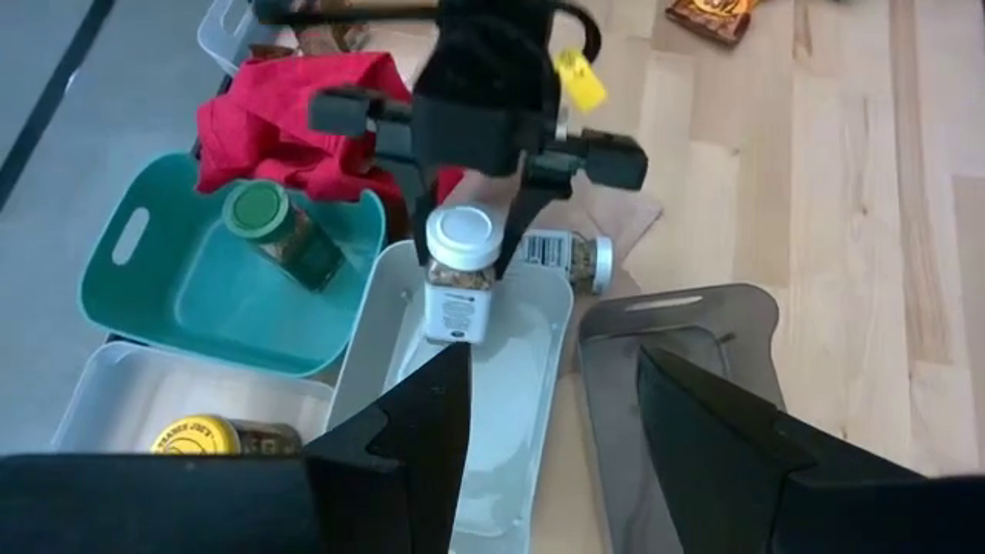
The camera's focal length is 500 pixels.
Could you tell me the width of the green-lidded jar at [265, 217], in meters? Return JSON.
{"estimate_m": 0.039}

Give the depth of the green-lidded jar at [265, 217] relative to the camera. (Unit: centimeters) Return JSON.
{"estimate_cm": 33.0}

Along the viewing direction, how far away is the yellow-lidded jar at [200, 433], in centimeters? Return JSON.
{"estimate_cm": 28.7}

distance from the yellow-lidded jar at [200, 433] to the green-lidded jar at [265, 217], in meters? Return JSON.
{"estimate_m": 0.139}

